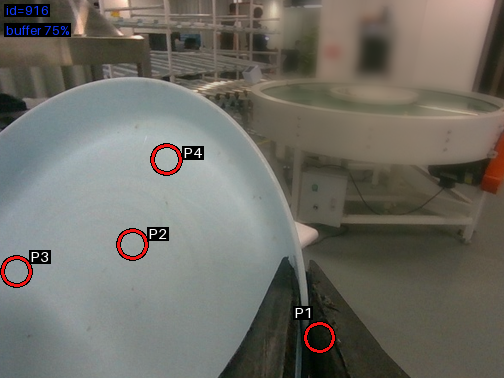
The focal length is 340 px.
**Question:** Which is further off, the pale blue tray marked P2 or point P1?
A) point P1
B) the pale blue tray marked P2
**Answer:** B)

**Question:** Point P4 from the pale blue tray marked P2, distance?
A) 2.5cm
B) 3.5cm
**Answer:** B)

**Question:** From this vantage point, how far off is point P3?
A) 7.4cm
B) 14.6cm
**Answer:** B)

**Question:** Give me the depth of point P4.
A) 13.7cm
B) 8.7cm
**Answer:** A)

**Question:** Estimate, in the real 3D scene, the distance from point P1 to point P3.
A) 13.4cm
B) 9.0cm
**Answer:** A)

